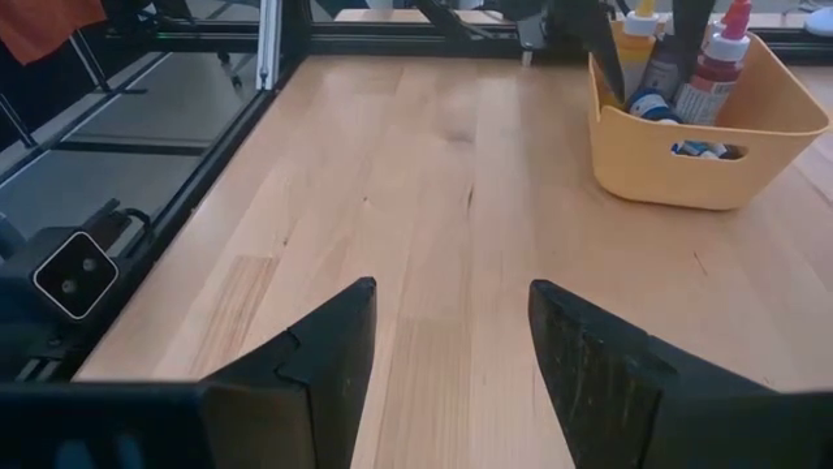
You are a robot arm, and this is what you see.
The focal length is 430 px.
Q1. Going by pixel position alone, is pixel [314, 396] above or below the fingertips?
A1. below

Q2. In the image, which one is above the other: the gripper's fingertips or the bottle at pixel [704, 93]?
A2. the bottle at pixel [704, 93]

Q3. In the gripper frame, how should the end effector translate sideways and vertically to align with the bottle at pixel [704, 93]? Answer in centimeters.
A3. right by 23.2; up by 4.2

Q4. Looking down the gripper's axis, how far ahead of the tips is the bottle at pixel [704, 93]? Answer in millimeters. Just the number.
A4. 277

